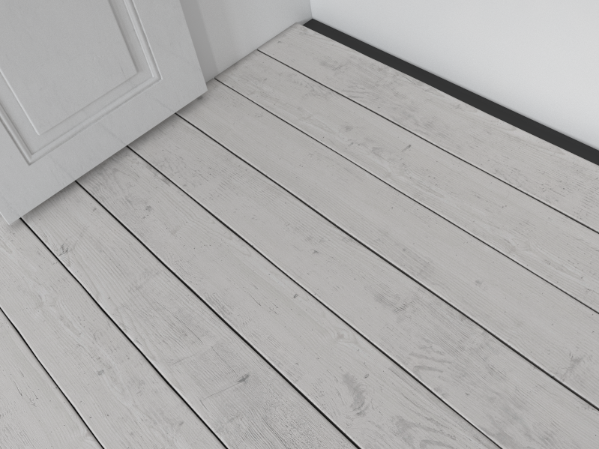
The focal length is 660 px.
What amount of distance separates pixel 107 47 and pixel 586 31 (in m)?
1.11

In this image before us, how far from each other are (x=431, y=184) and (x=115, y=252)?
2.57ft

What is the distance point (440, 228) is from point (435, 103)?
431mm

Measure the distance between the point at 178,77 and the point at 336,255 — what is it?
71 cm

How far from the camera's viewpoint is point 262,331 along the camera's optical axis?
140cm

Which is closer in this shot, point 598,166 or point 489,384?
point 489,384

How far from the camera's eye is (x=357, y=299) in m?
1.42

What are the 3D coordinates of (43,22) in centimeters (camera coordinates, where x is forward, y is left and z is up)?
(148, 58, 46)

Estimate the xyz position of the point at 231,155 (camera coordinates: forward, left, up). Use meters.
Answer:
(1.77, 0.18, 0.18)

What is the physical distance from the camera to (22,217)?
1.74 metres

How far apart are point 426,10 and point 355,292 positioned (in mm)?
813

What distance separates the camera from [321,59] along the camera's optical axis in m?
1.98

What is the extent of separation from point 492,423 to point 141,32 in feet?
4.01

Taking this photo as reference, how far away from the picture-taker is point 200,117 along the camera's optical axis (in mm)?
1893

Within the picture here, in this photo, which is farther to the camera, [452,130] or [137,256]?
[452,130]

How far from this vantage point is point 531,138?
5.42 ft

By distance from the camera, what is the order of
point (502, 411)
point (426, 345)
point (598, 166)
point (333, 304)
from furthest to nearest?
point (598, 166) > point (333, 304) > point (426, 345) > point (502, 411)

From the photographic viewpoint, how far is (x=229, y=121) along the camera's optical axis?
186cm

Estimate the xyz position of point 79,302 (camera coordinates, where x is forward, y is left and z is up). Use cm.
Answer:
(153, 51, -18)

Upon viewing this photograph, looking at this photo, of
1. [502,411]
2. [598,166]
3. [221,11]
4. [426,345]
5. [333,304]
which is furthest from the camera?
[221,11]

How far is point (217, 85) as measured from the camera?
6.49 feet

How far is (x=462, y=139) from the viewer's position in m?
1.68

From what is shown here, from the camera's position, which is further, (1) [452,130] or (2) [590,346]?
(1) [452,130]
